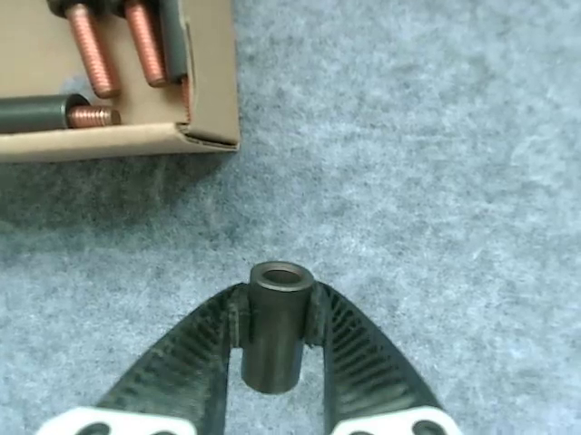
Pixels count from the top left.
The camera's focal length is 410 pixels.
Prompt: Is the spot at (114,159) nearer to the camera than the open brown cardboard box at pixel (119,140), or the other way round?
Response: open brown cardboard box at pixel (119,140)

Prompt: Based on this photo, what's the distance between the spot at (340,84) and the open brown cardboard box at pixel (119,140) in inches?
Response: 3.0

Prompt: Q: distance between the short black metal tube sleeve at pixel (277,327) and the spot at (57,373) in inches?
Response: 5.0

